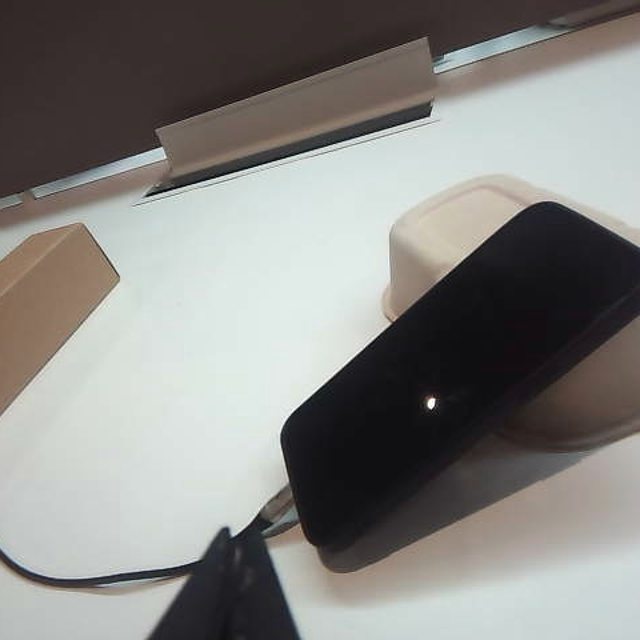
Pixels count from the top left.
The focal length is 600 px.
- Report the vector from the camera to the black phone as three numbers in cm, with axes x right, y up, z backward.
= (9.7, 1.3, -22.9)
